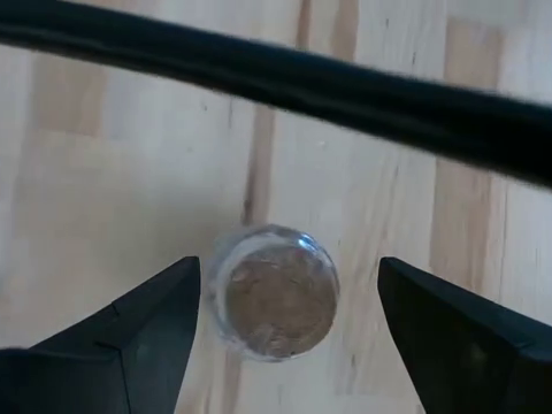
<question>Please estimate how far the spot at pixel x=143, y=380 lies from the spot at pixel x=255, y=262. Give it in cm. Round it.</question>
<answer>Approximately 4 cm.</answer>
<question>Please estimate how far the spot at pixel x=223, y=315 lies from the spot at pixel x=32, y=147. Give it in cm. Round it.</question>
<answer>Approximately 11 cm.</answer>
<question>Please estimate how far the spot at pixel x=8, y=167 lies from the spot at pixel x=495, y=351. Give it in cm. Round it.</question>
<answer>Approximately 17 cm.</answer>
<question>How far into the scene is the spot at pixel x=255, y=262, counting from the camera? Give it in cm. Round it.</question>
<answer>Approximately 10 cm.</answer>
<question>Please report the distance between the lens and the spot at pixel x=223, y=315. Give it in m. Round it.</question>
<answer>Approximately 0.10 m.</answer>
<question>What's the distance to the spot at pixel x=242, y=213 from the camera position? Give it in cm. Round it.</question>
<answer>Approximately 16 cm.</answer>
